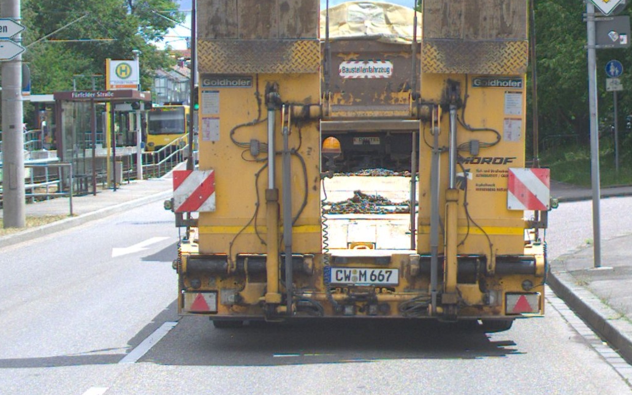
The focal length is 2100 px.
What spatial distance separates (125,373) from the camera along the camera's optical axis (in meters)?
13.5

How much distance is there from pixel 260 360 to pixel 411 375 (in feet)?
3.94

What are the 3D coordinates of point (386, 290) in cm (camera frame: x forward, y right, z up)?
(1426, 48, -63)

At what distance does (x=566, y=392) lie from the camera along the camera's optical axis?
12.5 metres

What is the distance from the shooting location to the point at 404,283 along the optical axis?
1425 centimetres

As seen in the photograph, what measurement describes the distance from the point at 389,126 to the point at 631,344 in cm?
1013

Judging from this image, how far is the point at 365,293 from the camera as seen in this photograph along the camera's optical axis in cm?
1394

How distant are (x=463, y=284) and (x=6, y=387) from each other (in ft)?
10.2

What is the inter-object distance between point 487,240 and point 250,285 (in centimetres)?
162

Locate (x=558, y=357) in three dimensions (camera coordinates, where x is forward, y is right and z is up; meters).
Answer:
(14.26, 1.65, -1.08)

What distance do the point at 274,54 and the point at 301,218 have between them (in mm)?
1080

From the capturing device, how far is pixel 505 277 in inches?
550

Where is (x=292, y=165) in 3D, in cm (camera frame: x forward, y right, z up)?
(1393, -16, 21)

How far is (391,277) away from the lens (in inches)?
557

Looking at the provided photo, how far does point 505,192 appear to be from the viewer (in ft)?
45.8

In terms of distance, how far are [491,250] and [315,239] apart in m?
1.17

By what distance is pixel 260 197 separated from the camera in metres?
14.0

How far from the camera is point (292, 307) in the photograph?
1385 centimetres
